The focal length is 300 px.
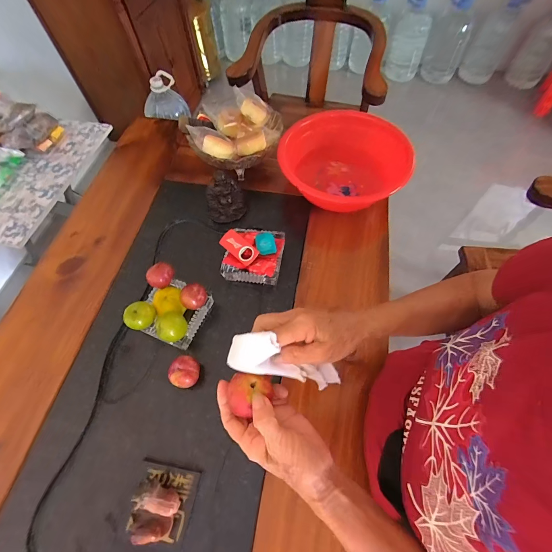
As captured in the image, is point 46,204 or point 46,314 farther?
point 46,204

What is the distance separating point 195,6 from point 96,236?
5.977 ft

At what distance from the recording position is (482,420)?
238 mm

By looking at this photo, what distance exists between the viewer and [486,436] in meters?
0.23

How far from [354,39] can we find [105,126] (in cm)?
154.1

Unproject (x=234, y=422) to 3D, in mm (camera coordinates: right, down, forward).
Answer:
(-44, 157, 318)

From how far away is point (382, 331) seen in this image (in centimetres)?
33.7

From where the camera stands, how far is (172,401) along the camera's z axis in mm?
539

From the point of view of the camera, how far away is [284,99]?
53.90 inches

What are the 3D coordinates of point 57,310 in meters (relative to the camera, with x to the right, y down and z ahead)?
(-0.453, 0.071, 0.615)

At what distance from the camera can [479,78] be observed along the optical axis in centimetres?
199.1

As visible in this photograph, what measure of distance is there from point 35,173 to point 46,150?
0.334ft

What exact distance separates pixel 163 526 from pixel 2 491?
10.59 inches

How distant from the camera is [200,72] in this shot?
1997 millimetres

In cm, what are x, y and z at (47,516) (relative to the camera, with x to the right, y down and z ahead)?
(-35.4, 37.3, 46.0)

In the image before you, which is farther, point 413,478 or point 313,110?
point 313,110

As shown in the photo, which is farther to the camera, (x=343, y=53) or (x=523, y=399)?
(x=343, y=53)

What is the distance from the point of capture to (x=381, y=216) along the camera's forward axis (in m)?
0.69

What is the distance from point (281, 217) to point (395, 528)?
0.59 m

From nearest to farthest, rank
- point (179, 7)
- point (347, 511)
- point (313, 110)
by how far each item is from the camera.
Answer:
point (347, 511) → point (313, 110) → point (179, 7)

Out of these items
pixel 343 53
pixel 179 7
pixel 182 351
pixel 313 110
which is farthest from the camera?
pixel 343 53

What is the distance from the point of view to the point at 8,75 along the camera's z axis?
134.7 centimetres

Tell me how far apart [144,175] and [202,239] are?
288mm
